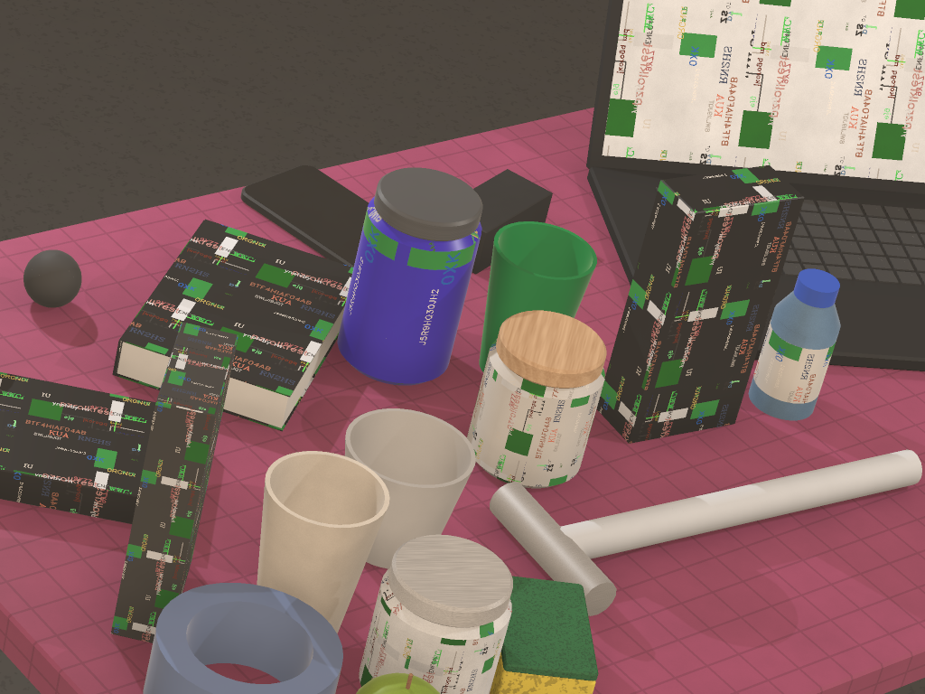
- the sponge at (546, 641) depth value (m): 2.1
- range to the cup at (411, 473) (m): 2.2
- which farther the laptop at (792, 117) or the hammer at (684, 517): laptop
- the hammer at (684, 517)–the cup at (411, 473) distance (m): 0.2
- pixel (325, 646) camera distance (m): 2.0
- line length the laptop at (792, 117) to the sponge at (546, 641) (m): 0.7
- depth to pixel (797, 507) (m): 2.3
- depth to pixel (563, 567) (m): 2.2
